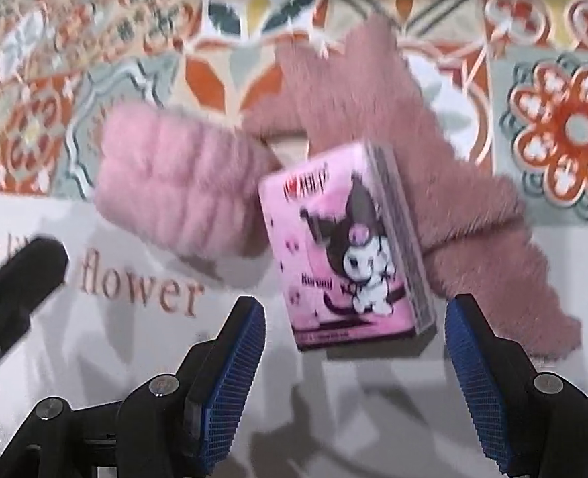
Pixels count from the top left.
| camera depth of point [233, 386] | 97 millimetres |
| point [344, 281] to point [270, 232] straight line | 37 millimetres |
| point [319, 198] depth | 145 millimetres |
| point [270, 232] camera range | 162 millimetres |
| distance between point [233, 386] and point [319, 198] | 74 millimetres |
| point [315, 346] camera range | 156 millimetres |
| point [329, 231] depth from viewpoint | 144 millimetres |
